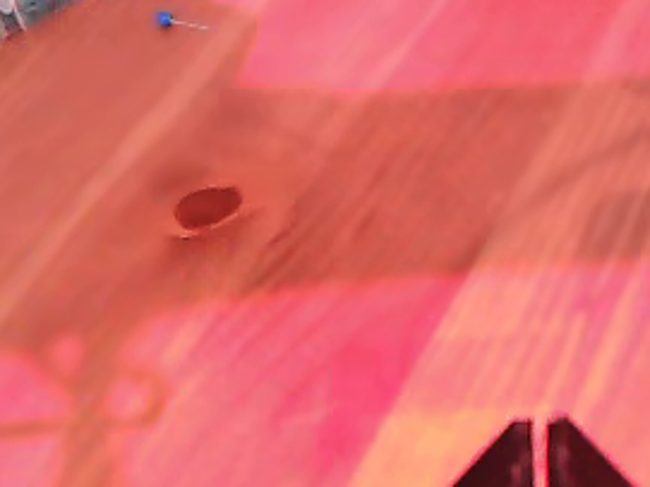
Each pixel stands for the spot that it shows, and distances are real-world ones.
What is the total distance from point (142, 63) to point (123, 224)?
1.91 inches

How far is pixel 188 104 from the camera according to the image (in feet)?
0.935

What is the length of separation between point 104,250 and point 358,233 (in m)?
0.059

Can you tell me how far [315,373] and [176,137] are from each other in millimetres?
74

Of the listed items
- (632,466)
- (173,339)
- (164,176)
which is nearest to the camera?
(632,466)

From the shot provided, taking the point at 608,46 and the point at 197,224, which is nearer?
the point at 197,224

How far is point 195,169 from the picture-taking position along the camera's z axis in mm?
275

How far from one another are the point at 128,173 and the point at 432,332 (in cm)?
8.5

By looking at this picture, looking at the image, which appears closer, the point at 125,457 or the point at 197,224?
the point at 125,457

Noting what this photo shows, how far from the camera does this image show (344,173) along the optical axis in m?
0.271

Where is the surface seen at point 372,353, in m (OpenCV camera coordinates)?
(0.011, 0.025, 0.246)

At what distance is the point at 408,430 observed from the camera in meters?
0.237

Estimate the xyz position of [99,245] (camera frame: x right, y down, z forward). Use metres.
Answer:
(-0.052, 0.000, 0.266)

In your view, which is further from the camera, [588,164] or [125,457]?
[588,164]

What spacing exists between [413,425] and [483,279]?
1.55 inches

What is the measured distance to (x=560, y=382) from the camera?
0.785 ft

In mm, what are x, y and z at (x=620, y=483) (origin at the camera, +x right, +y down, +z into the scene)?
(30, 25, 109)

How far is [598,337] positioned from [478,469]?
0.446 ft

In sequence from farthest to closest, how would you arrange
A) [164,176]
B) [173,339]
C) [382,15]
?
[382,15] > [164,176] > [173,339]

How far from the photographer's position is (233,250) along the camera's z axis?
0.262m

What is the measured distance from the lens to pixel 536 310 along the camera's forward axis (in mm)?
249

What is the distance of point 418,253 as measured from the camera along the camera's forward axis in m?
0.259

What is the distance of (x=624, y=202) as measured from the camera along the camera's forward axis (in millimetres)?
262
